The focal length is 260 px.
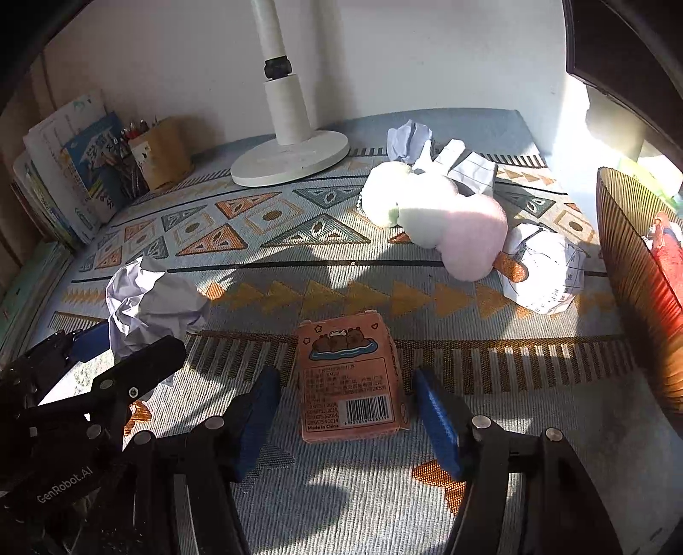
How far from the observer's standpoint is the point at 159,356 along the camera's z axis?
0.096 metres

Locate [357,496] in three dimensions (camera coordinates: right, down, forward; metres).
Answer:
(0.006, 0.084, 0.092)

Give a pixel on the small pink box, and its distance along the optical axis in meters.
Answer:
[350,376], 0.107 meters

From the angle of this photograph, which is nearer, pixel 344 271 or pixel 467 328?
pixel 467 328

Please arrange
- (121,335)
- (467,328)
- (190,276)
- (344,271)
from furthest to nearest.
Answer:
(190,276), (344,271), (467,328), (121,335)

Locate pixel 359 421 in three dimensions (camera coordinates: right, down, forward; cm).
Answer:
(0.6, 4.6, 9.6)

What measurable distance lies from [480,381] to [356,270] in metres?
0.101

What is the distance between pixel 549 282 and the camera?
114mm

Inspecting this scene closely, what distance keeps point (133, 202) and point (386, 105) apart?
48.9cm

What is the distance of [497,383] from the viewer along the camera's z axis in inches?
4.42

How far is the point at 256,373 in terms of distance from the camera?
13.4 centimetres

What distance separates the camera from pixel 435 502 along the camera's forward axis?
85mm

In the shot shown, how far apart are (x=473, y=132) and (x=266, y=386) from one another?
1.274 ft

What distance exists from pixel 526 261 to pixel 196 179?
17.13 inches

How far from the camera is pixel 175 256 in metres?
0.215

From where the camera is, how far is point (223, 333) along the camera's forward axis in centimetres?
15.3

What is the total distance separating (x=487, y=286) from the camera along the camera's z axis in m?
0.149

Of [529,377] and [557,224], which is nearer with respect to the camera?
[529,377]
